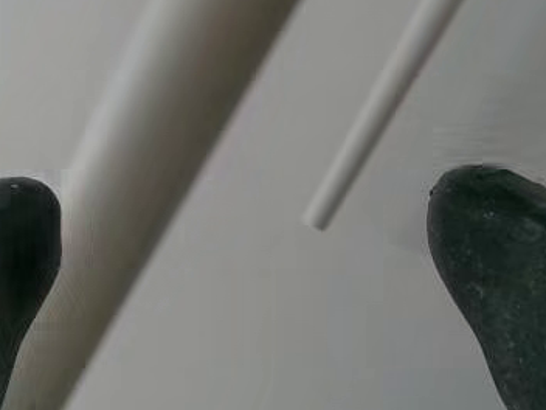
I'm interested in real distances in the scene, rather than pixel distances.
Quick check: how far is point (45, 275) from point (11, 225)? 14 millimetres.
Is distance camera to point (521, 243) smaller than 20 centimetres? Yes.
